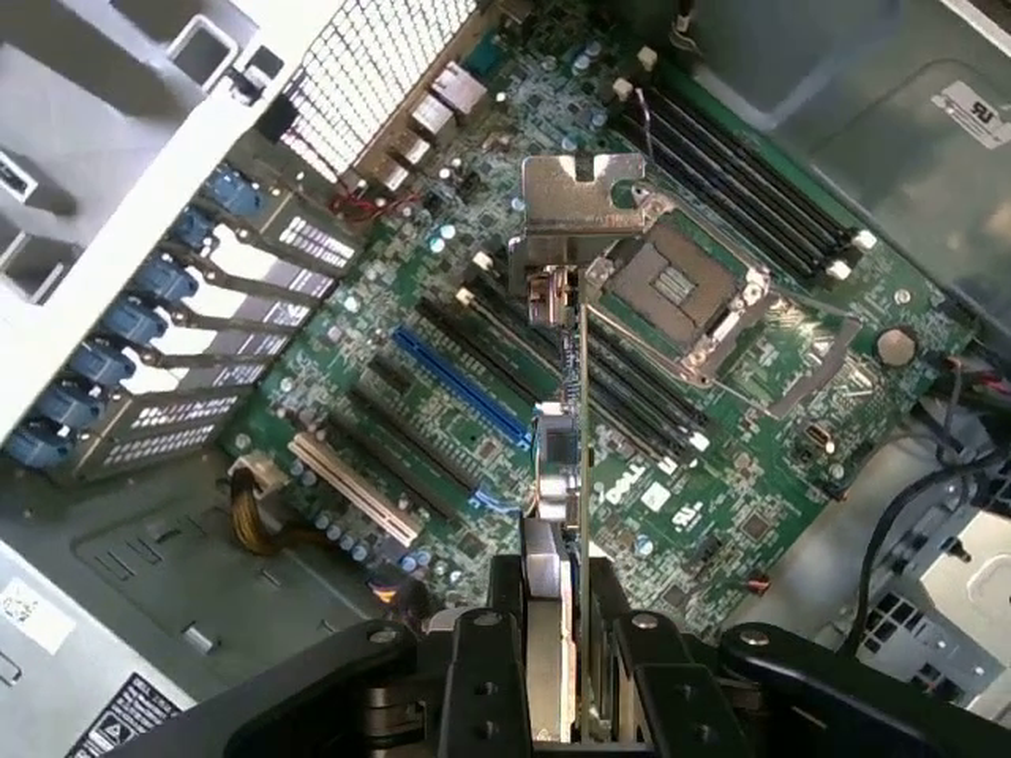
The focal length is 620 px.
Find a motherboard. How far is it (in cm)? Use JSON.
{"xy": [408, 387], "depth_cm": 33.9}
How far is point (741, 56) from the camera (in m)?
0.294
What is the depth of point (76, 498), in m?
0.247
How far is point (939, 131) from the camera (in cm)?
24.4
